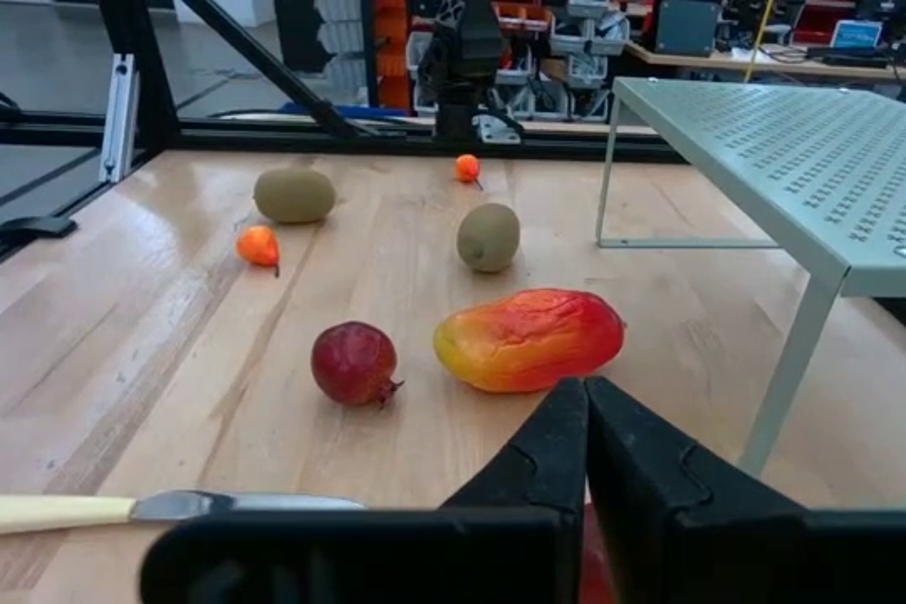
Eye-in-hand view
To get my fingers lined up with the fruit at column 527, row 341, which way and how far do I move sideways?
left by 1.2 centimeters
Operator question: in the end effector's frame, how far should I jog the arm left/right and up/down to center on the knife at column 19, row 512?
left by 24.3 centimeters, then down by 11.9 centimeters
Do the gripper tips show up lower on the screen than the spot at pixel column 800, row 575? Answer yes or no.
no
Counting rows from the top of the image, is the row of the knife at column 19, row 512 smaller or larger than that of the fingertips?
larger
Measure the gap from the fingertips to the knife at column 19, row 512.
28.8 centimeters
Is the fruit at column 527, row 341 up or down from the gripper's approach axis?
down
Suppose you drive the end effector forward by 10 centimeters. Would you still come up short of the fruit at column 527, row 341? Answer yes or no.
yes
